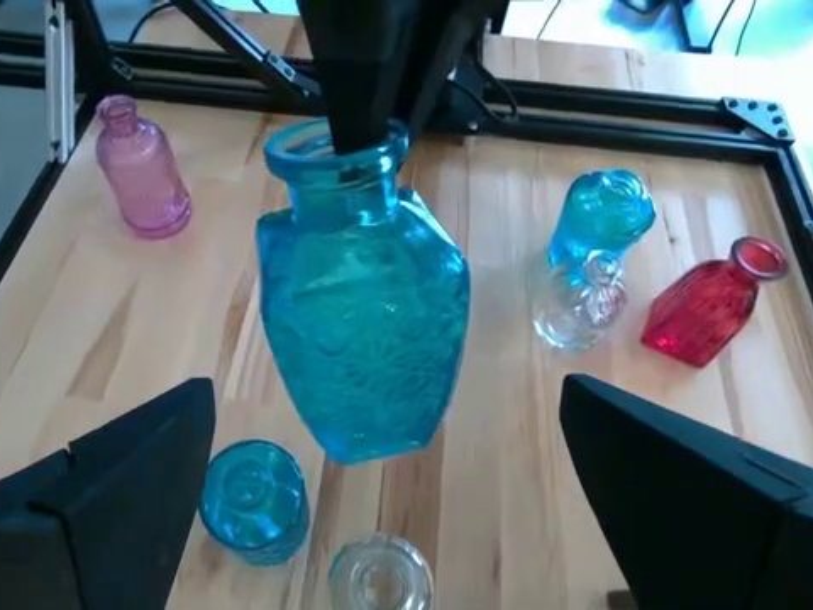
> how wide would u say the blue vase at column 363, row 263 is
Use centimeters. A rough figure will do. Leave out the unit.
6
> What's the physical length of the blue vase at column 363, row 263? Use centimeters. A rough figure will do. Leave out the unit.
10
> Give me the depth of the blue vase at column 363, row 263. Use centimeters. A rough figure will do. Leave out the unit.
16
